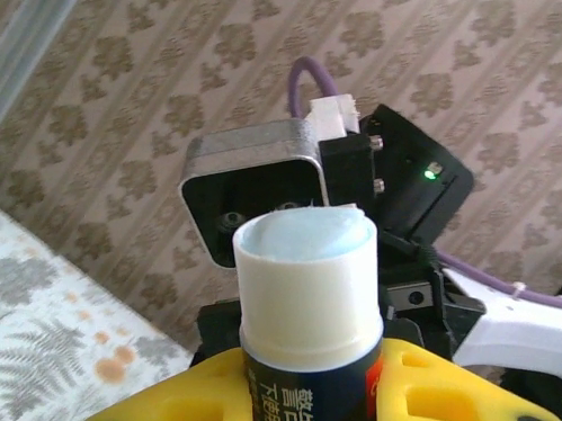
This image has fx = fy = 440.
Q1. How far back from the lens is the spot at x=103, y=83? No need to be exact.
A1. Looks like 71 cm.

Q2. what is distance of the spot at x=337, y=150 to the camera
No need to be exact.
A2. 13 cm from the camera.

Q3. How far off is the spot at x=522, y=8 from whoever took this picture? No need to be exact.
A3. Close to 63 cm.

